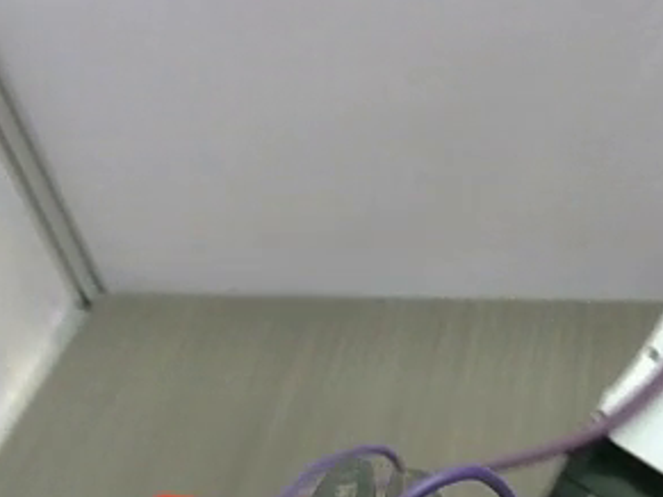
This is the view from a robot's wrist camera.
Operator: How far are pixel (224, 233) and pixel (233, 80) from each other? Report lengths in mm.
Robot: 181
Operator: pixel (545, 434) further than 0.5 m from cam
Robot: Yes
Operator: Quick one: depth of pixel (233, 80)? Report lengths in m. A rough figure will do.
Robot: 0.93
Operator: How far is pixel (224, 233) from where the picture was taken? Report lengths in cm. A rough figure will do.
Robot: 105
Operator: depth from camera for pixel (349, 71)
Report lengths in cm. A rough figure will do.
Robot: 90
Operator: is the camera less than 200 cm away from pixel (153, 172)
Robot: Yes
